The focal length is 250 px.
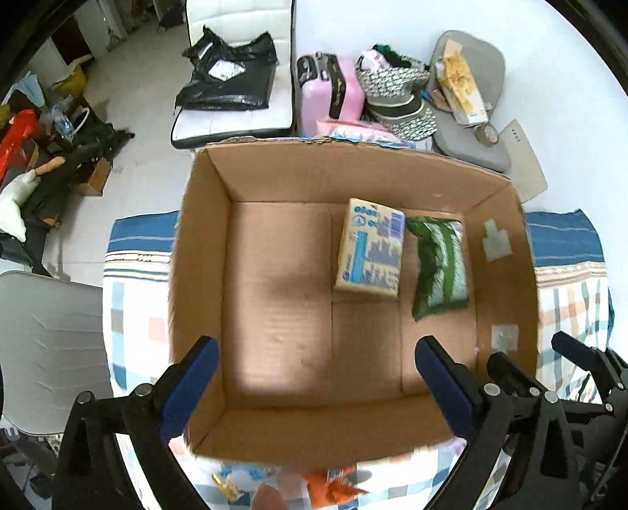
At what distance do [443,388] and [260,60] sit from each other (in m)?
1.030

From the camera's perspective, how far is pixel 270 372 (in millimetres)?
238

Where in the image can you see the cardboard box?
(314, 438)

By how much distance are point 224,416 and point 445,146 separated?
0.991m

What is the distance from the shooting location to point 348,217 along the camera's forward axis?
247mm

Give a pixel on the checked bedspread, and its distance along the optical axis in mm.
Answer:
[139,315], 238 mm

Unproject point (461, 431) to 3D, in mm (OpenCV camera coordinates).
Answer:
(50, 59, 55)

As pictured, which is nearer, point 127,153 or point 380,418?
point 380,418

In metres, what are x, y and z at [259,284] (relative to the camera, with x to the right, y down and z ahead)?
(-0.060, 0.032, 0.261)

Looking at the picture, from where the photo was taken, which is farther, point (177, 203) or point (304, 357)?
point (177, 203)

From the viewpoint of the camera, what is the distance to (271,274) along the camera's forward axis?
265 mm

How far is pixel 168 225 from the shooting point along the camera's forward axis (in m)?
0.276

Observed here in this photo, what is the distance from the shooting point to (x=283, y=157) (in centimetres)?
20.6

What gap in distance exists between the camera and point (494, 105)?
2.539 ft

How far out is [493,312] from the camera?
9.49 inches

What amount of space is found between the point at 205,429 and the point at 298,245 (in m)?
0.213

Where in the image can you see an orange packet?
(332, 488)

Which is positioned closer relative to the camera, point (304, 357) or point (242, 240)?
point (304, 357)

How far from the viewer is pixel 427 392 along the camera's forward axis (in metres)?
0.241

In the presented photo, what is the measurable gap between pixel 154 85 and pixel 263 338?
2220 mm
